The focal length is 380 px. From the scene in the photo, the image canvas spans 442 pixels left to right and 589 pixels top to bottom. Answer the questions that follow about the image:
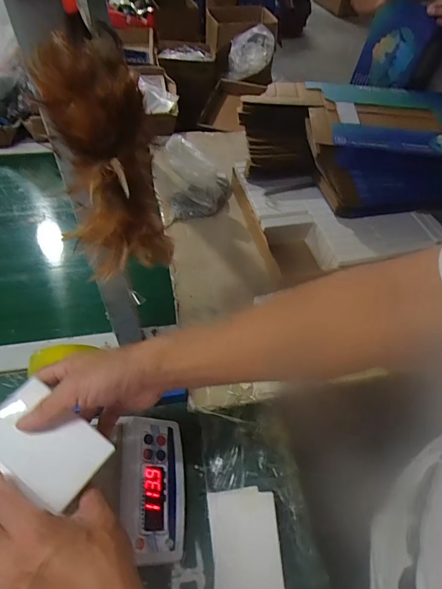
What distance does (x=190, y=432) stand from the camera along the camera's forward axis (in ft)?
1.87

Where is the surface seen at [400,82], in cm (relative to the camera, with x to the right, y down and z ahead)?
(45.7, -54.3, 96.4)

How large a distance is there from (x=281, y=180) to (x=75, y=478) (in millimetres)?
731

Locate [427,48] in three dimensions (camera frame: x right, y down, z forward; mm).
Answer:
(487, -579, 890)

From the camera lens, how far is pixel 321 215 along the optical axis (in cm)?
80.8

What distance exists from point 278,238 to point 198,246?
17.4cm

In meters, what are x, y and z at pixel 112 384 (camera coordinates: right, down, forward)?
(-0.099, 0.082, 0.343)

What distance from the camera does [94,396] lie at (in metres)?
0.34

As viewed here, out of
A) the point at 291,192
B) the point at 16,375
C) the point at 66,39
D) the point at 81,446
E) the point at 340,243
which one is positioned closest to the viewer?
the point at 66,39

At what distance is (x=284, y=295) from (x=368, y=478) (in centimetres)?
39.1

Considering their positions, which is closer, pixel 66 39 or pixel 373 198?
pixel 66 39

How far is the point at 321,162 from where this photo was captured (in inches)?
30.24

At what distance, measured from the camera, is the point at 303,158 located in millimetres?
852

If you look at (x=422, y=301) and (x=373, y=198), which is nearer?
(x=422, y=301)

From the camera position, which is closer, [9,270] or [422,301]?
[422,301]

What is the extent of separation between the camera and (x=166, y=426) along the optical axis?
557 mm

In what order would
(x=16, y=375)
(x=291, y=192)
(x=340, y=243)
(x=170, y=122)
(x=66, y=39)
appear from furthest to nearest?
1. (x=170, y=122)
2. (x=291, y=192)
3. (x=340, y=243)
4. (x=16, y=375)
5. (x=66, y=39)

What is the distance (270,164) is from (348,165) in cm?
17.7

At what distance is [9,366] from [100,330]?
0.16m

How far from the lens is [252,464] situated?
56.3 centimetres

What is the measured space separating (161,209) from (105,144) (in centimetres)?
60.8

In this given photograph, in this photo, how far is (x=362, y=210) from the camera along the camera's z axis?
803mm

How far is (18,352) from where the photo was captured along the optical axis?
2.145 feet
